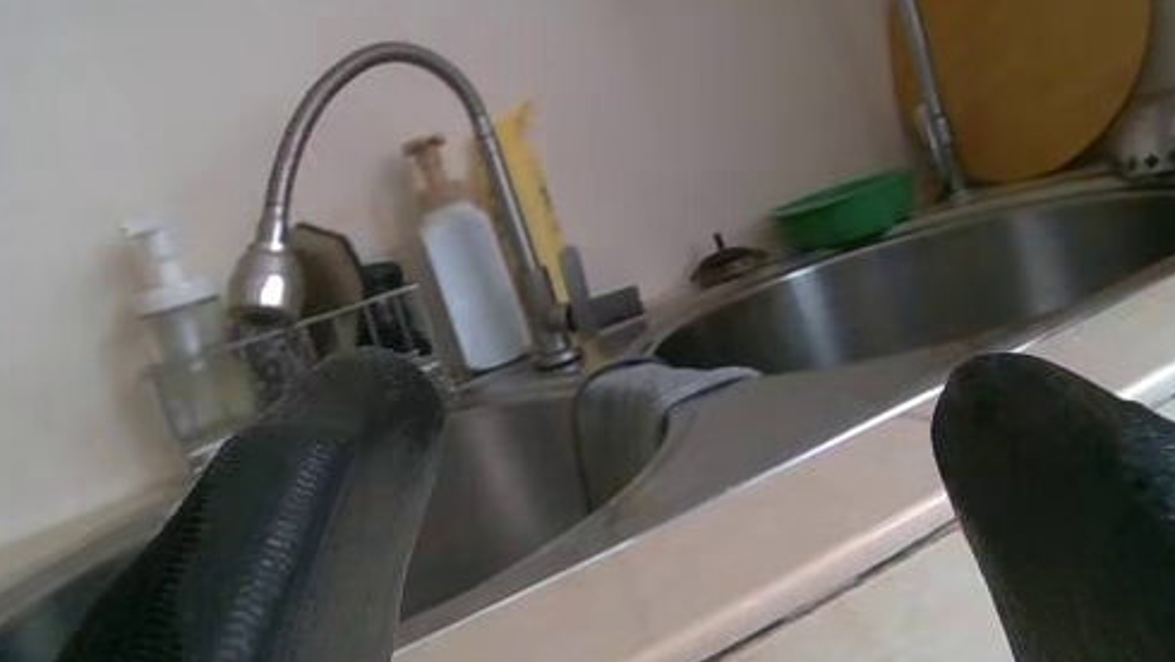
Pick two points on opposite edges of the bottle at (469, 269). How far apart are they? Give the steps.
Actual size ≈ 18.6 cm
Opposite edges: (424, 138), (502, 362)
Size in pixels = √((502 - 424)² + (362 - 138)²) = 237 px
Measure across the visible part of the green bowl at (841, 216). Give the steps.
Actual size ≈ 11.9 cm
Opposite edges: (782, 237), (912, 193)
Size in pixels = √((912 - 782)² + (237 - 193)²) = 137 px
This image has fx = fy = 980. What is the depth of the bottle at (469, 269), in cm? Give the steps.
Depth = focal length × actual size / size in pixels = 980 × 18.6 / 237 = 76.9 cm
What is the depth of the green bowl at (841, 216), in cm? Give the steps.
Depth = focal length × actual size / size in pixels = 980 × 11.9 / 137 = 85.1 cm
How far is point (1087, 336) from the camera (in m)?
0.383
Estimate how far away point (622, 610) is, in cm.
27.7
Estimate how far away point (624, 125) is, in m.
0.872
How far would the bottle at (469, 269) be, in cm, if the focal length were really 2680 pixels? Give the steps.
Depth = focal length × actual size / size in pixels = 2680 × 18.6 / 237 = 210.3 cm
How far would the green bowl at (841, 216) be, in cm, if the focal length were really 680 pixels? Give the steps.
Depth = focal length × actual size / size in pixels = 680 × 11.9 / 137 = 59.1 cm
